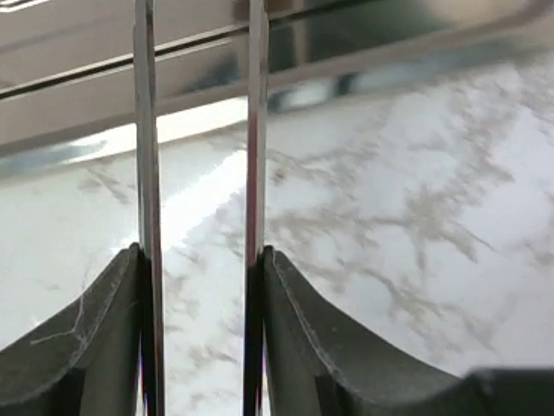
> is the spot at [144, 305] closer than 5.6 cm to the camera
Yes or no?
no
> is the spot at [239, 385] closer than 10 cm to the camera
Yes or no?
no
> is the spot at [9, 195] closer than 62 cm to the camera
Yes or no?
yes
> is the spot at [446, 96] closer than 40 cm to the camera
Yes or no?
yes
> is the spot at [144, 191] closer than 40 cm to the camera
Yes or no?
yes
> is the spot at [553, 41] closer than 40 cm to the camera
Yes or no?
yes
